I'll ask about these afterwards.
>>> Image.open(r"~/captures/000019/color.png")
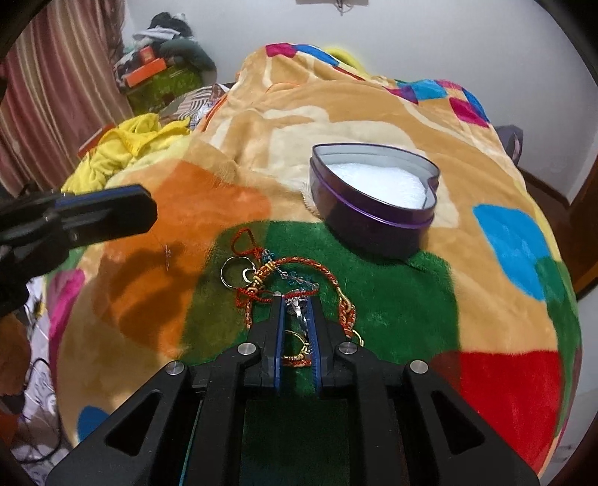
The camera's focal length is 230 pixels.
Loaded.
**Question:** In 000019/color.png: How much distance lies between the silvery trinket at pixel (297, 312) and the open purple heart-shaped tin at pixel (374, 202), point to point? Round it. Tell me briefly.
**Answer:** I get 7 cm.

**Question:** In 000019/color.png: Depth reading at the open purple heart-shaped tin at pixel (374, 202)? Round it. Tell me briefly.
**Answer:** About 11 cm.

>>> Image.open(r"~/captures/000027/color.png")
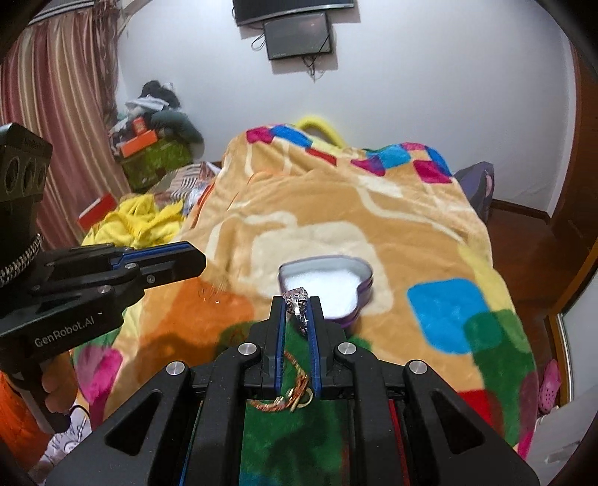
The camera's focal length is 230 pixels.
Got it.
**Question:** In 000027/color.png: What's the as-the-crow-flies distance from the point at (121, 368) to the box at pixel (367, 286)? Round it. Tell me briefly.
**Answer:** That's roughly 27 cm.

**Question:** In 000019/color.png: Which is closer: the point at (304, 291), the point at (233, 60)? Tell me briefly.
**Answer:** I'd say the point at (304, 291).

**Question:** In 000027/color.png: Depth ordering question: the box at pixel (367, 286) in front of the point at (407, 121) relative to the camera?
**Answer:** yep

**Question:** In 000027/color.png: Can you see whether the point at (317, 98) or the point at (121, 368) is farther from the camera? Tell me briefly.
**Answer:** It's the point at (317, 98).

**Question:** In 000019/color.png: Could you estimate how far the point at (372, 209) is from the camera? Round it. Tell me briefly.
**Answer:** The depth is 11 cm.

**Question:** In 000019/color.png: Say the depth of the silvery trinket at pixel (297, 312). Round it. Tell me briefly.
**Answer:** It's 12 cm away.

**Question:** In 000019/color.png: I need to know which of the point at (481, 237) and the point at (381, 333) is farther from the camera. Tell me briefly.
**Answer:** The point at (481, 237) is further.

